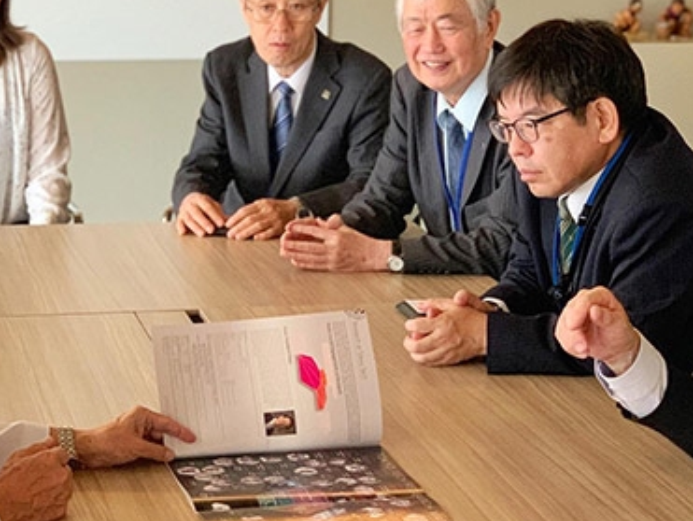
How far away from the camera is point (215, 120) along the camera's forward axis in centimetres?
503

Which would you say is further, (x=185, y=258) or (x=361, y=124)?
(x=361, y=124)

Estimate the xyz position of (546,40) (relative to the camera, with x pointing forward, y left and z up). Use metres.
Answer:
(3.14, -0.37, 0.41)

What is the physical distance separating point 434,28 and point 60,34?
8.28 ft

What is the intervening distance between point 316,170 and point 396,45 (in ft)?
5.50

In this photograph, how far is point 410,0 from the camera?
413 cm

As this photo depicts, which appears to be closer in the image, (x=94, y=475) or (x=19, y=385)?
(x=94, y=475)

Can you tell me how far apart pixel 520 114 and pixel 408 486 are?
3.14 feet

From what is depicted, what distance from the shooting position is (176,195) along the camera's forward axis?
489cm

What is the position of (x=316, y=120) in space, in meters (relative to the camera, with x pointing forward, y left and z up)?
(4.90, 0.09, 0.41)

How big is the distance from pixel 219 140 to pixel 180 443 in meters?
2.61

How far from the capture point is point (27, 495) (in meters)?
2.22

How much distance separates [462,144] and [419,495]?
1.90 metres

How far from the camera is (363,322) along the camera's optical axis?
2.61 m

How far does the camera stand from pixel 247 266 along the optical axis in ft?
12.8

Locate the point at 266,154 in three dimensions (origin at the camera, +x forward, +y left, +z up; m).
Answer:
(4.97, 0.24, 0.32)

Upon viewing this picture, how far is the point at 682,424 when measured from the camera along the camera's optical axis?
8.32 ft

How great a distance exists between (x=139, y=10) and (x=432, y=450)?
13.1ft

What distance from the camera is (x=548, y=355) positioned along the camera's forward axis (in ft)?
9.85

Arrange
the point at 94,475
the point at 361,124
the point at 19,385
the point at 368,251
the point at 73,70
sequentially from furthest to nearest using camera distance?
the point at 73,70 > the point at 361,124 > the point at 368,251 > the point at 19,385 > the point at 94,475

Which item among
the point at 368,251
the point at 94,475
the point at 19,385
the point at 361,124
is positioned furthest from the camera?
the point at 361,124

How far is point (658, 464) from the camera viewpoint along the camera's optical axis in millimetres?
2549
